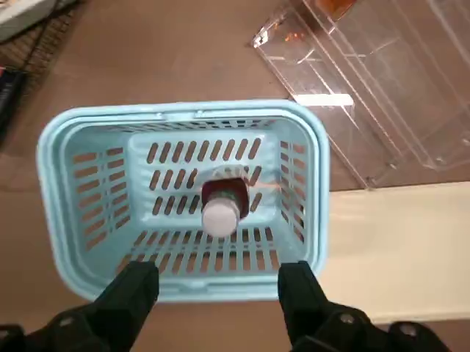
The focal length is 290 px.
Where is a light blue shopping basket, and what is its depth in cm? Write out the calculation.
Position in the image: (316, 168)
Edges: (45, 207), (328, 198)
Size in the image = sqrt((328 - 45)^2 + (207 - 198)^2) = 283 px
True size ≈ 32.1 cm
Distance from the camera = focal length * true size / size in the image = 290 * 32.1 / 283 = 32.9 cm
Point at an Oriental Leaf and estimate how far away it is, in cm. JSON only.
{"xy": [222, 208], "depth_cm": 29.7}
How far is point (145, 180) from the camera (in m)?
0.496
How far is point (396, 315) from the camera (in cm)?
54.5
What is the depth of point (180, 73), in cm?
46.4
